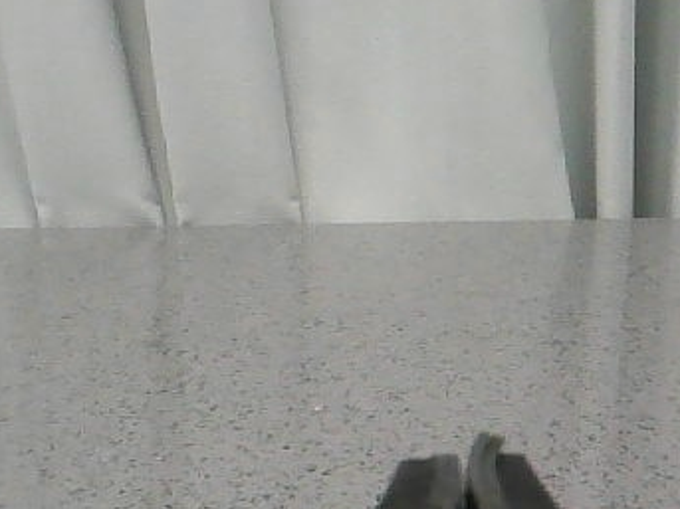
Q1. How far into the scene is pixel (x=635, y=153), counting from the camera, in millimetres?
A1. 697 mm

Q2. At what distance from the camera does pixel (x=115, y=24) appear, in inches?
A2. 26.3 in

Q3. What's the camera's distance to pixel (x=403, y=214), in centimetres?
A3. 69.7 cm

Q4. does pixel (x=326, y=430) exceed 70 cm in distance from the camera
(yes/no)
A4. No

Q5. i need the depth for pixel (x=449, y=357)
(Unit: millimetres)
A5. 444 mm

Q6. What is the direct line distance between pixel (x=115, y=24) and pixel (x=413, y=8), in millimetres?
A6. 195 mm

